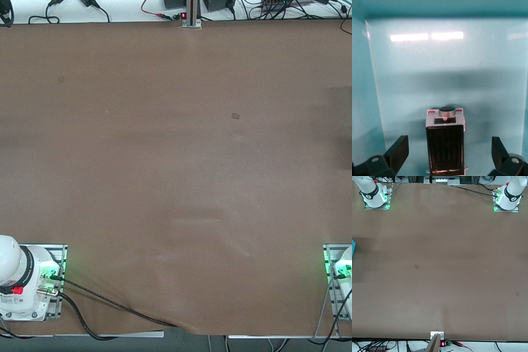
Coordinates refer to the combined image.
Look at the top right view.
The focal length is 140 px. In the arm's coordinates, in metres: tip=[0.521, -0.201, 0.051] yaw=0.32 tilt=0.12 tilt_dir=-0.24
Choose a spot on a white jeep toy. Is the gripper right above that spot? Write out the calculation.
White jeep toy: at (446, 146)
Going straight down, the gripper lands at: (451, 140)
Gap right in the picture ≈ -0.006 m
Gap up in the picture ≈ -0.006 m
Picture right, in the arm's axes = (cos(yaw), sin(yaw)) = (cos(0.32), sin(0.32)) = (0.949, 0.315)
Picture up, in the arm's axes = (-sin(yaw), cos(yaw)) = (-0.315, 0.949)
Move = gap right × picture right + gap up × picture up = -0.006 × (0.949, 0.315) + (-0.006) × (-0.315, 0.949) = (-0.004, -0.008) m
New position = tip + move = (0.521, -0.201) + (-0.004, -0.008) = (0.517, -0.209) m
Distance to move = √((-0.004)² + (-0.008)²) = 0.009 m
Lined up (within 0.02 m)? 0.009 < 0.02, so yes
